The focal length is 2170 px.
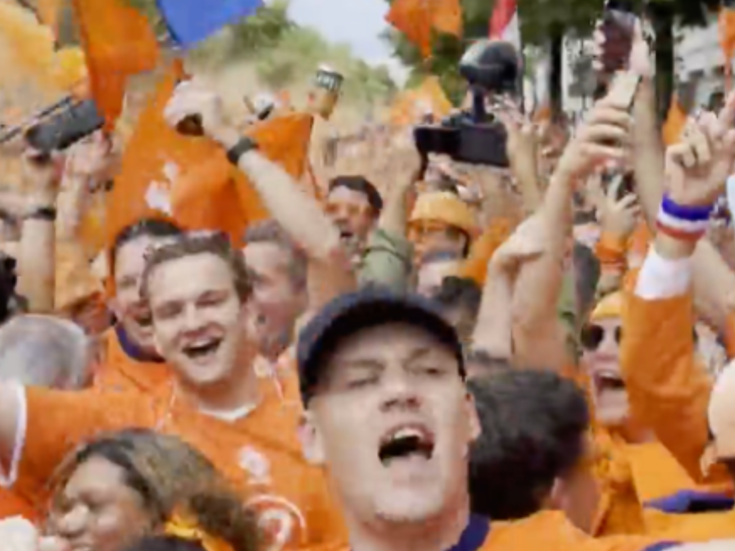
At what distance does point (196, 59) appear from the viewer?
350 inches

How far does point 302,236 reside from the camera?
5.62 meters

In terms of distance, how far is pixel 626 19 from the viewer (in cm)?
523

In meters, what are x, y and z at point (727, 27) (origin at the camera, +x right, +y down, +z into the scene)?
(1.85, -1.28, 11.05)

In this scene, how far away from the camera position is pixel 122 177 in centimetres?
686

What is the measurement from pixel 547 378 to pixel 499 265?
1.18 metres

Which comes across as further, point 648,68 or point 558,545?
point 648,68

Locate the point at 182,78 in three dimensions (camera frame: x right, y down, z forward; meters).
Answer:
(-0.60, -0.64, 7.06)

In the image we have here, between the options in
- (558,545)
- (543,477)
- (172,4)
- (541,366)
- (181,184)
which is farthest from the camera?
(172,4)

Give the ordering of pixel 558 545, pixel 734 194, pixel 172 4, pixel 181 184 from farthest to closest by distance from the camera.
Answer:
pixel 172 4 > pixel 181 184 > pixel 558 545 > pixel 734 194

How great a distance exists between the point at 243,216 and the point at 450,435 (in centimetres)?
423

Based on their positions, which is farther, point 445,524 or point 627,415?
point 627,415

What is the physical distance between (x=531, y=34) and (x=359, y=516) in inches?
1072

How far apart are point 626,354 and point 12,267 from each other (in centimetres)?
342

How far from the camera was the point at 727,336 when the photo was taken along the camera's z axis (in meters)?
5.43

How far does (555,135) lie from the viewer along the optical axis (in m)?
14.2

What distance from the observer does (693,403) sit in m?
4.52

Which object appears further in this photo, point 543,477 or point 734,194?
point 543,477

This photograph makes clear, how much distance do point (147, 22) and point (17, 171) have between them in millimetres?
1868

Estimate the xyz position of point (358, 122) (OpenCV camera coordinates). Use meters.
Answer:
(-0.10, -1.65, 23.32)

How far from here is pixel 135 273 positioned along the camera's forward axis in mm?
5577

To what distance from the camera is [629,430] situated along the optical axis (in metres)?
4.94

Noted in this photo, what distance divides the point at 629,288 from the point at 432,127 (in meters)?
1.46
